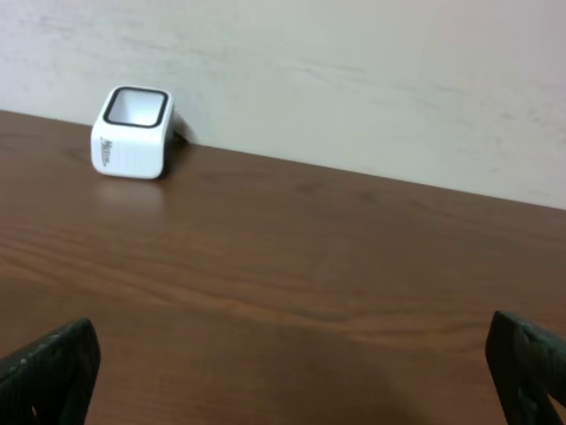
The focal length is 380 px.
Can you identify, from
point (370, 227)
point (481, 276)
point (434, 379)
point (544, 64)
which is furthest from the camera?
point (544, 64)

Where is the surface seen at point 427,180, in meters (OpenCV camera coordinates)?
(0.230, -0.052, 0.605)

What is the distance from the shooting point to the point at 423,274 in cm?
40.3

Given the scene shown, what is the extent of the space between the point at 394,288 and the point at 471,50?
0.353 meters

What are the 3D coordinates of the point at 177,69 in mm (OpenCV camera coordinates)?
(-153, -209, 556)

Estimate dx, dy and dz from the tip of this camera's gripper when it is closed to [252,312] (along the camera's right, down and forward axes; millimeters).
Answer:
(-26, 50, 230)

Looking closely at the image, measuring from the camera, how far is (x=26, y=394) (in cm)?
6.9

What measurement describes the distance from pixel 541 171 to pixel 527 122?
0.088 meters

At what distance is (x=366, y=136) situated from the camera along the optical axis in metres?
0.579

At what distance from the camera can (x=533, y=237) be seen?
1.670 feet

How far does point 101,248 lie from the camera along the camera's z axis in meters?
0.368

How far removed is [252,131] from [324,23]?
0.185m

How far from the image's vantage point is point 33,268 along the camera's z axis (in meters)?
0.332

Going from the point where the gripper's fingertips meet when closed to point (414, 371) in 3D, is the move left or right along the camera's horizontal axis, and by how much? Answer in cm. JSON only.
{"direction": "right", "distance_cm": 10.2}

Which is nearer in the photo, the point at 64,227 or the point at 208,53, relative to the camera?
the point at 64,227

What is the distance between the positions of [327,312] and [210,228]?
0.531 ft

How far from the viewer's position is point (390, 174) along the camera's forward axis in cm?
60.6

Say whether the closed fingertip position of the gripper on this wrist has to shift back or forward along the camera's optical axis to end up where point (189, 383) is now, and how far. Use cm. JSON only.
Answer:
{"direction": "forward", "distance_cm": 16.7}

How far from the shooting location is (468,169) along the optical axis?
0.590 meters

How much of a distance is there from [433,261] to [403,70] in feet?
0.897

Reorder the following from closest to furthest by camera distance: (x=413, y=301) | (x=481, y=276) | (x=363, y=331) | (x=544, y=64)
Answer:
(x=363, y=331) < (x=413, y=301) < (x=481, y=276) < (x=544, y=64)

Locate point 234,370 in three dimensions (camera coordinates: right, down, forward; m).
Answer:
(-0.035, 0.113, 0.276)

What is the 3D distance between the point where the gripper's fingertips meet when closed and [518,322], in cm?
5.3

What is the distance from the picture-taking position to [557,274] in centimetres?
44.2

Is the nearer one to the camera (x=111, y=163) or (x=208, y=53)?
(x=111, y=163)

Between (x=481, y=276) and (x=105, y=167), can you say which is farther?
(x=105, y=167)

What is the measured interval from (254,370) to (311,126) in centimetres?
39.4
